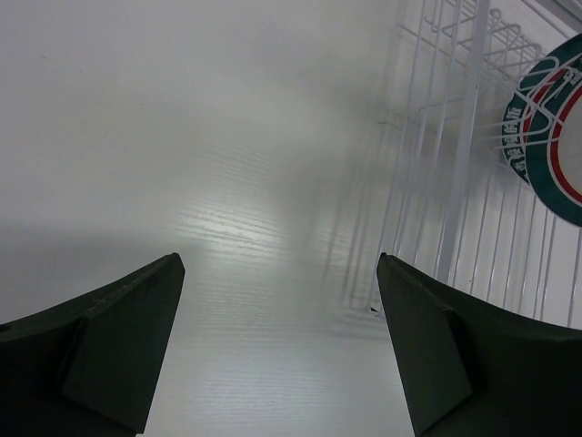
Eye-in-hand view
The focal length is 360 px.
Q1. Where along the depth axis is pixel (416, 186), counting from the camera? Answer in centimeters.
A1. I'd estimate 38.1 centimeters.

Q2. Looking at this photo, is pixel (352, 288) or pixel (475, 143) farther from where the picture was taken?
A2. The farther one is pixel (475, 143).

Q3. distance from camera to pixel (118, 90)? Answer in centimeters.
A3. Depth: 25.6 centimeters.

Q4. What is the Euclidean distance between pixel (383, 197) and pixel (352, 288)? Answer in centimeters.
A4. Approximately 9.7 centimeters.

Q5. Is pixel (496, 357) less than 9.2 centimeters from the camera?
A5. Yep.

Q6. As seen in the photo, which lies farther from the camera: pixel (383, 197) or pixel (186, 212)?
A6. Pixel (383, 197) is further.

